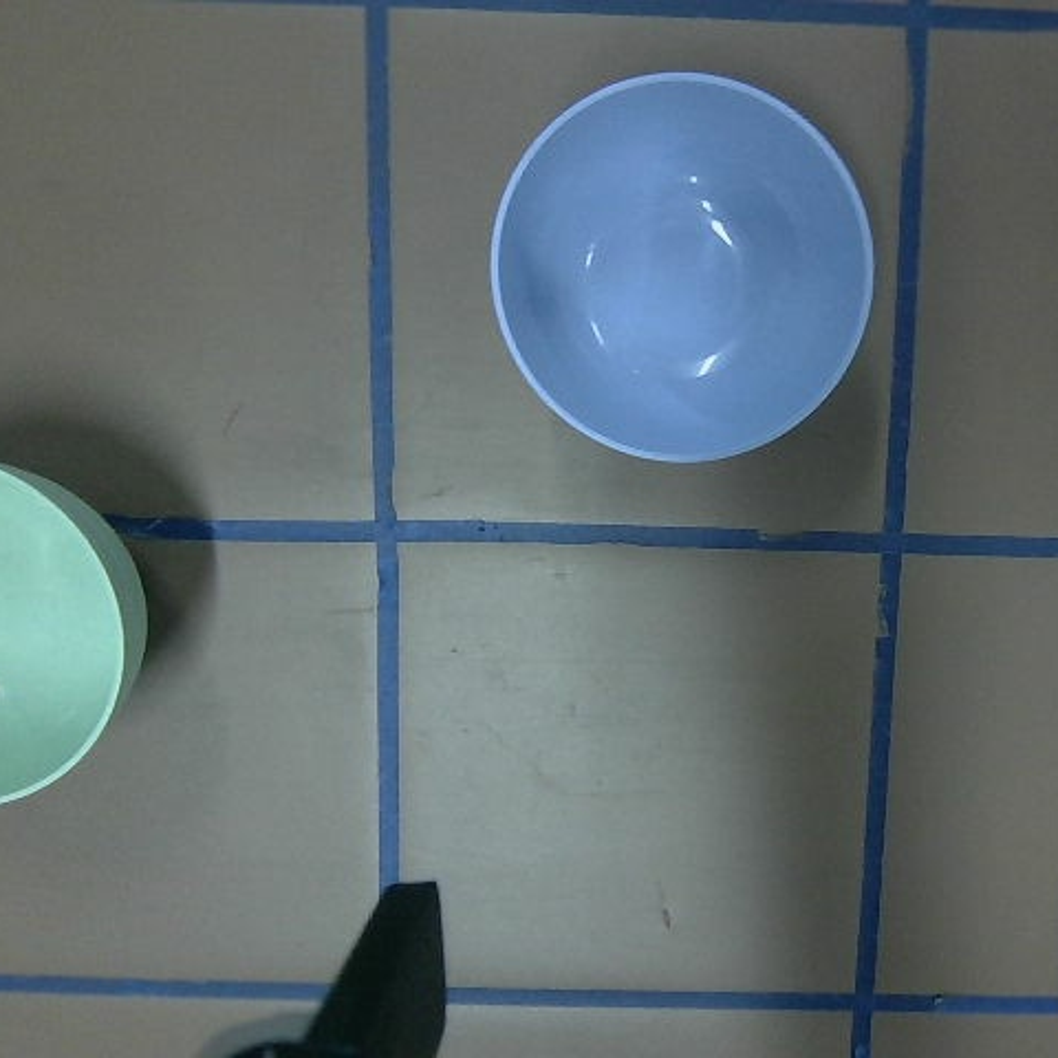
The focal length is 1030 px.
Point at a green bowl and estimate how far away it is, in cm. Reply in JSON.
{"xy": [51, 607], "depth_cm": 48.0}
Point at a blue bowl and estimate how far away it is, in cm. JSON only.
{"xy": [684, 247], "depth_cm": 46.0}
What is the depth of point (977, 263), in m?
0.47
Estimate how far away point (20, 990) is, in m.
0.52
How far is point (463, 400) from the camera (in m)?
0.48
